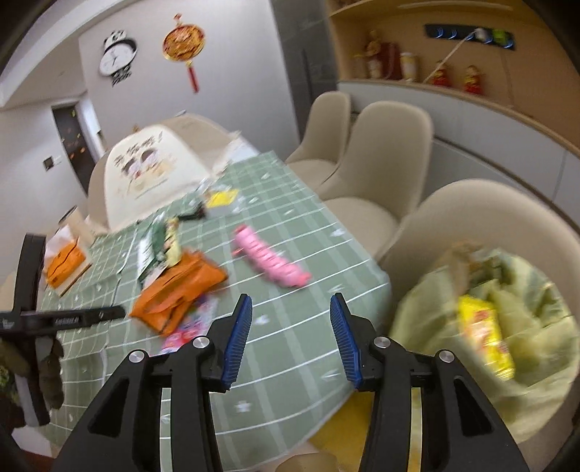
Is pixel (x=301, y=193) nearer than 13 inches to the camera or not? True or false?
False.
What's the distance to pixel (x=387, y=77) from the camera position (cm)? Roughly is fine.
94 centimetres.
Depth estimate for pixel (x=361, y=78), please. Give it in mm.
1006 millimetres.
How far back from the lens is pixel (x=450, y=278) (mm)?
164 millimetres.
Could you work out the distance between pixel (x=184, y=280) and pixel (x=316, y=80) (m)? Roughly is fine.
1.64 metres.
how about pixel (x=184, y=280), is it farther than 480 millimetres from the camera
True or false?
False.
